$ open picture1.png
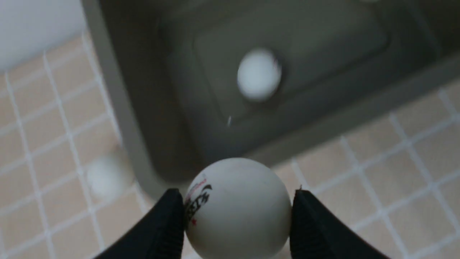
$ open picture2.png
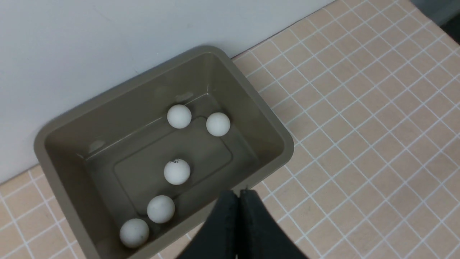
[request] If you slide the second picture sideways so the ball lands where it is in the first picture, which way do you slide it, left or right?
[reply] right
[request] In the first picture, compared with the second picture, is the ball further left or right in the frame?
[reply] right
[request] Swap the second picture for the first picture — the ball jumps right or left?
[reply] right
